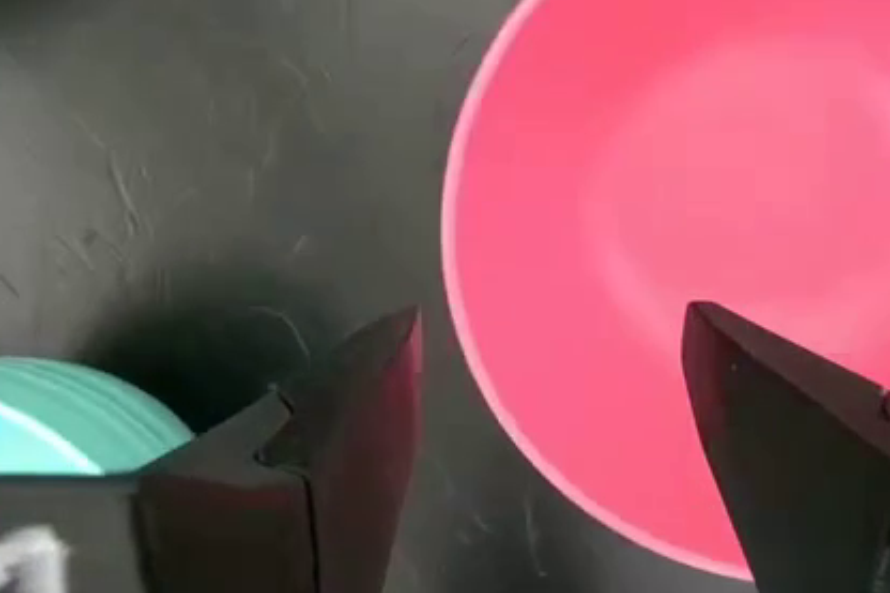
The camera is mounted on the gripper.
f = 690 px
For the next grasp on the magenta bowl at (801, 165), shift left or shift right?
right
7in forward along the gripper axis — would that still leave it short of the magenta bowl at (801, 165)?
no
